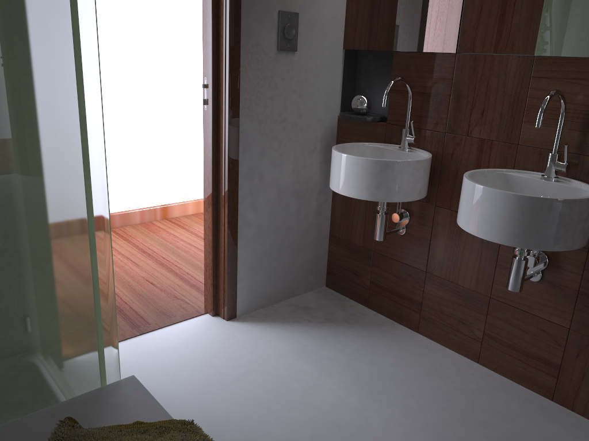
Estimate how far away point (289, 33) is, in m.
2.219
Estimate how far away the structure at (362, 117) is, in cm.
246.7
